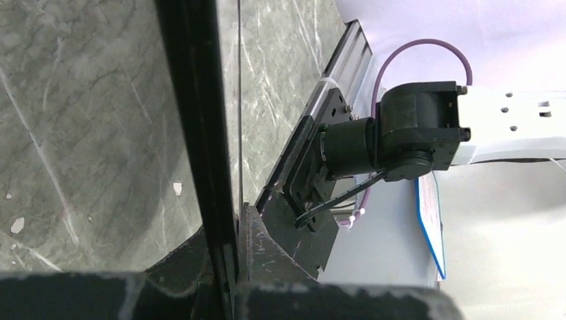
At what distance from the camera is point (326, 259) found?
41.4cm

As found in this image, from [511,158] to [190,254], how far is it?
34.4 centimetres

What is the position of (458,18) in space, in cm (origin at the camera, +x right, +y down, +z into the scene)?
(26.6, -21.6, 57.8)

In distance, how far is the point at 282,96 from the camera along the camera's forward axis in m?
0.398

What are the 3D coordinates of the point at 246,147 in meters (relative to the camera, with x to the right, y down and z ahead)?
(-0.034, -0.012, 0.334)

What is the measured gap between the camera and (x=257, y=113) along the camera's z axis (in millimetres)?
354

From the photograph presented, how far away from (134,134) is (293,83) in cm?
22.6

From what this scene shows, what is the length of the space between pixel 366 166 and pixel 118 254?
0.268 metres

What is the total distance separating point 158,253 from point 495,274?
1.222 meters

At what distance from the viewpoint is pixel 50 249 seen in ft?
0.599

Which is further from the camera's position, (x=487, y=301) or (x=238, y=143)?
(x=487, y=301)

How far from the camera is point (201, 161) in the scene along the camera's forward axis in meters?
0.057

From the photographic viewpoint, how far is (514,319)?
125.3cm

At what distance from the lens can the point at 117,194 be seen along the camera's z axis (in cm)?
21.9

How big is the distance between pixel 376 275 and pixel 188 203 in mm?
367

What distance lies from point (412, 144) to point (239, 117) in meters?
0.159

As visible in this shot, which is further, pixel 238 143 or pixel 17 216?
pixel 238 143

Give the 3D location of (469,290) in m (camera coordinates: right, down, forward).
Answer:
(0.620, 0.437, 1.248)

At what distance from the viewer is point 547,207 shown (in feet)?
3.179

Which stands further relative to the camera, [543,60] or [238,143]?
[543,60]

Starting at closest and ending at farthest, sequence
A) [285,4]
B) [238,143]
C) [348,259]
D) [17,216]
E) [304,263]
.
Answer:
[17,216], [238,143], [304,263], [285,4], [348,259]

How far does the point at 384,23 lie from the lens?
24.44 inches

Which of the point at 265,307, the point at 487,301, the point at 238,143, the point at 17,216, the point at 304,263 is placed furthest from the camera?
the point at 487,301
